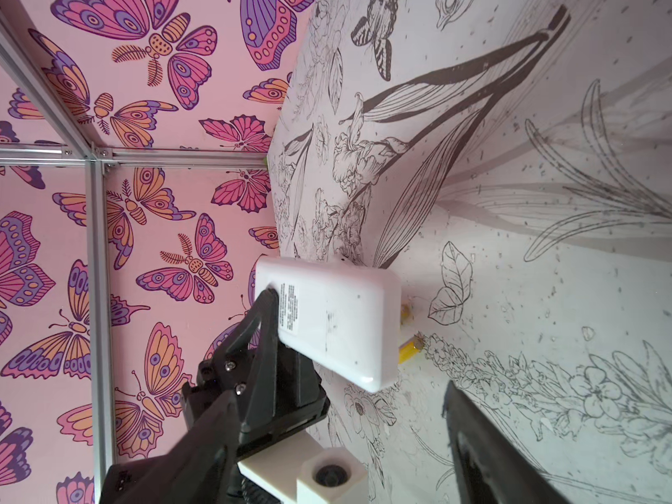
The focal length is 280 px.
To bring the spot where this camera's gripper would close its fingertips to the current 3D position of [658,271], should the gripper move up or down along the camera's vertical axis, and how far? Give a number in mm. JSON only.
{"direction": "up", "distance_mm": 41}

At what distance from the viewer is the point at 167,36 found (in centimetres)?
44.3

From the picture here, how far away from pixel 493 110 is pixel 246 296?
26.72 inches

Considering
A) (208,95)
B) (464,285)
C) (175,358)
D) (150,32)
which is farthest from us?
(175,358)

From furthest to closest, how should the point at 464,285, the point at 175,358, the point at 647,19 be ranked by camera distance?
the point at 175,358, the point at 464,285, the point at 647,19

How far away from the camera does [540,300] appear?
155 millimetres

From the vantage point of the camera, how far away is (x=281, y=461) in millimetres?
193

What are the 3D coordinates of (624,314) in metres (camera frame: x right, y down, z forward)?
(0.127, 0.026, 0.123)

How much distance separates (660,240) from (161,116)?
0.750m

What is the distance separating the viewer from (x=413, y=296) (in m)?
0.255

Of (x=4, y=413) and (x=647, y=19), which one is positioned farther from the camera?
(x=4, y=413)

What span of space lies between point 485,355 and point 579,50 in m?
0.165

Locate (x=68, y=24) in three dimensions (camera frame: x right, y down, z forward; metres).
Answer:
(-0.381, -0.305, 0.403)

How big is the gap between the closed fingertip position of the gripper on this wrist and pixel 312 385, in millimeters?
127

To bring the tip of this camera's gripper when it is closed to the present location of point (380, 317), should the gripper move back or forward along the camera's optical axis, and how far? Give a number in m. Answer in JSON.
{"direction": "forward", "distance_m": 0.033}

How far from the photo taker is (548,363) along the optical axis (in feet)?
0.509

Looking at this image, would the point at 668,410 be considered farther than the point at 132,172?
No

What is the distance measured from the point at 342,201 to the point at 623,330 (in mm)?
285

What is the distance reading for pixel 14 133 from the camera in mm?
575

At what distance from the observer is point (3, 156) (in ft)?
1.948

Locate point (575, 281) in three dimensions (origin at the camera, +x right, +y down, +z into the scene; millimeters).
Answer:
(118, 14, 139)

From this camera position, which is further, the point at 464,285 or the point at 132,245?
the point at 132,245

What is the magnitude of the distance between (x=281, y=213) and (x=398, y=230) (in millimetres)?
449

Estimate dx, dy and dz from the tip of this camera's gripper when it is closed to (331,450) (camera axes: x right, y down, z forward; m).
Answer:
(-0.003, 0.070, 0.089)

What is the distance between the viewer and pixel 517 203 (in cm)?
16.1

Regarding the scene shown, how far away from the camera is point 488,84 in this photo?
16.9cm

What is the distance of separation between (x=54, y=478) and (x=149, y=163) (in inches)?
24.50
